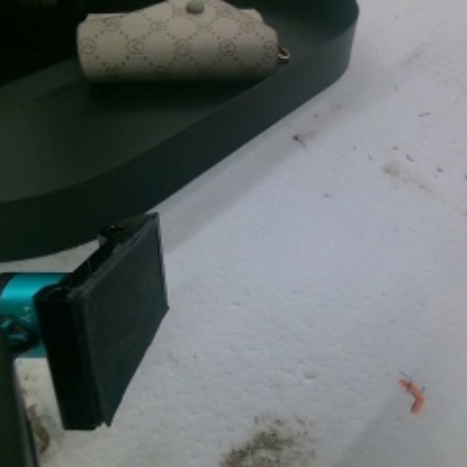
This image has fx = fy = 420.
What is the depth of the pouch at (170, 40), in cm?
22.4
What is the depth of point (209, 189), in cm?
19.4
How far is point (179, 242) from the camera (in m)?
0.17
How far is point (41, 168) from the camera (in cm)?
19.6
